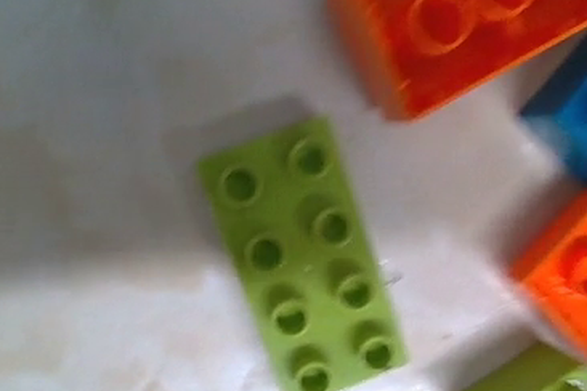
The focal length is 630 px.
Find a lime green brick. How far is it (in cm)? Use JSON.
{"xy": [300, 268], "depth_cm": 14.4}
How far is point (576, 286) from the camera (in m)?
0.157
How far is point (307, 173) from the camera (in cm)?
14.0
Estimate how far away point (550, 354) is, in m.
0.164
